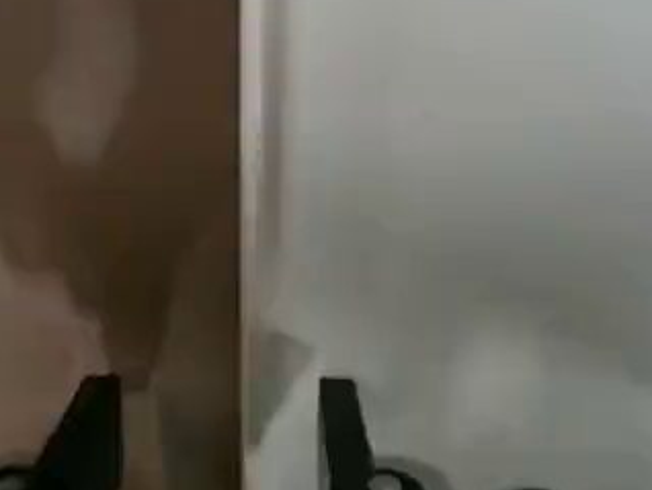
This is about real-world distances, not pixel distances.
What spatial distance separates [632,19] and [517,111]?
0.079ft

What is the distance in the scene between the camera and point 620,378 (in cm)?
18.1

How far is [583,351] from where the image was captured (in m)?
0.176

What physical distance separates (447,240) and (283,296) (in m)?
0.034

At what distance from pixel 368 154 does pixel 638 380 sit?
3.33 inches

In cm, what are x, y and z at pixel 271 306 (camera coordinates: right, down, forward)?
(-1.1, 1.2, 16.2)

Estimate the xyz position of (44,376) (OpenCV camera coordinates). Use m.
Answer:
(-0.060, 0.028, 0.168)

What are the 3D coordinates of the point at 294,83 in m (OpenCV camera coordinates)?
(-0.006, -0.028, 0.135)

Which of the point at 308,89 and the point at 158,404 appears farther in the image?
the point at 158,404

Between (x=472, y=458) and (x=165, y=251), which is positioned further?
(x=472, y=458)

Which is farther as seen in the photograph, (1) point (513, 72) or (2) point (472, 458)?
(2) point (472, 458)

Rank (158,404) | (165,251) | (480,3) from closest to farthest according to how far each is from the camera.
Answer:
(480,3)
(165,251)
(158,404)

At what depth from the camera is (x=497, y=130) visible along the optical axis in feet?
0.471

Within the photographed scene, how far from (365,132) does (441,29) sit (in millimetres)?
22

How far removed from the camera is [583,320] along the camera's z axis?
171 millimetres

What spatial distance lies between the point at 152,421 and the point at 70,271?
43 millimetres

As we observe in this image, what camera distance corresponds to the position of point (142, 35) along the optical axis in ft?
0.420

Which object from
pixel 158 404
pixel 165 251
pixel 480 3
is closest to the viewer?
pixel 480 3

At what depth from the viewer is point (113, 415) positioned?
0.144 m

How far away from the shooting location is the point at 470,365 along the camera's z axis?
0.576 ft

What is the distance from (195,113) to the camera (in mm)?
137

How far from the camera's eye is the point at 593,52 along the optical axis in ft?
0.448
